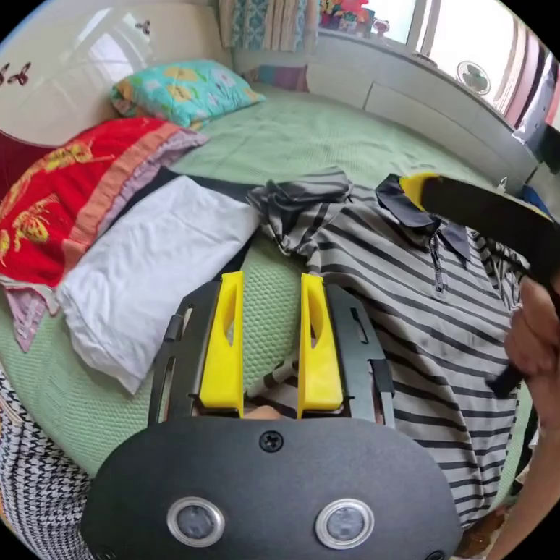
What's the camera's distance to the point at (252, 134)? Answer in inches. Digits only.
21.9
how far away is the point at (362, 121) from the camera in this shot
Answer in inches. Digits only.
31.5
i need the depth for the point at (409, 147)
Answer in inches. Digits only.
29.4
